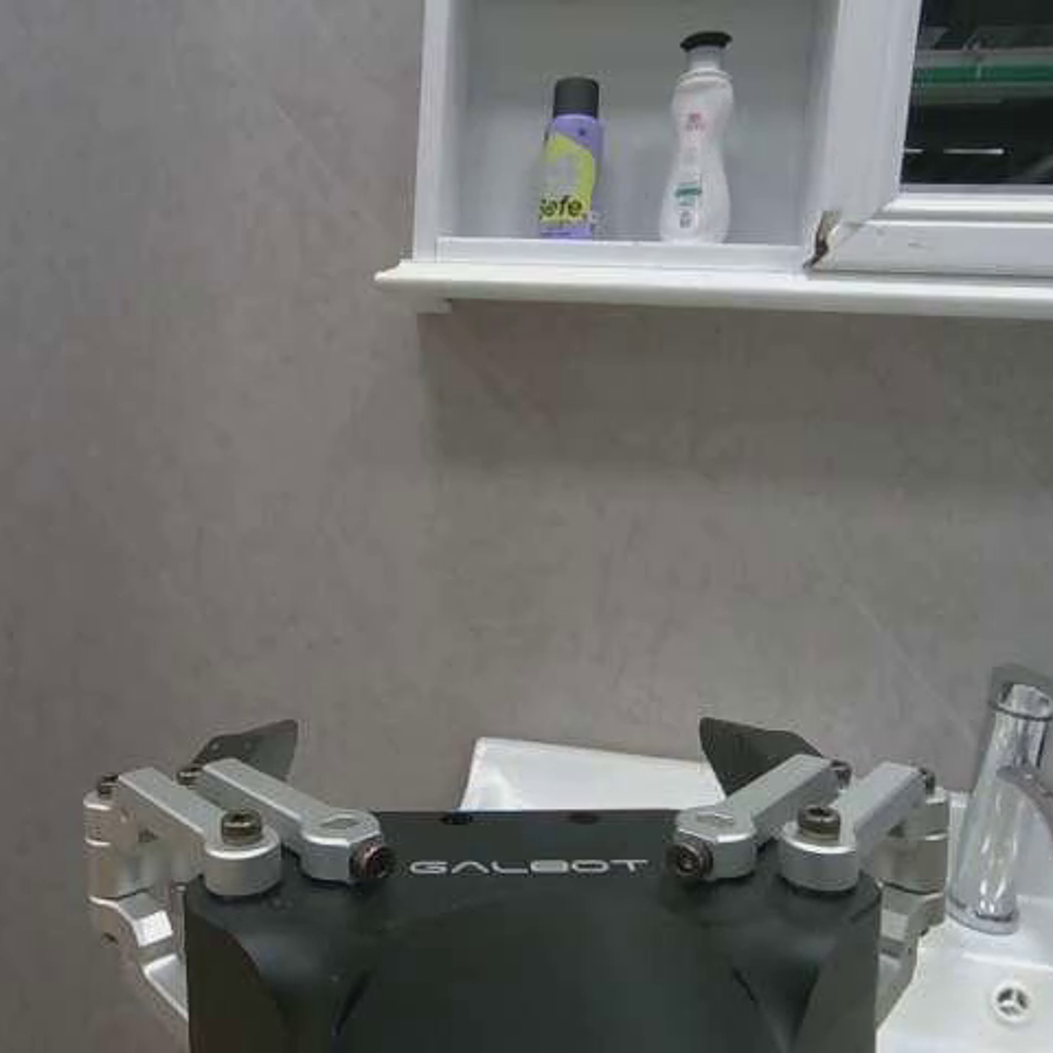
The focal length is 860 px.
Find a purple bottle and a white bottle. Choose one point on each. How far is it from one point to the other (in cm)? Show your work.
Purple bottle: at (575, 130), depth ≈ 59.3 cm
White bottle: at (698, 187), depth ≈ 57.8 cm
Offset across the image ≈ 9.4 cm
Depth offset = 59.3 - 57.8 = 1.5 cm
Distance = sqrt(offset across the image^2 + depth offset^2) = sqrt(9.4^2 + 1.5^2) = 9.5 cm
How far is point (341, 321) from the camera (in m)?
0.71
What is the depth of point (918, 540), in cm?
65.4
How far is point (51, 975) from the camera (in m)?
0.85
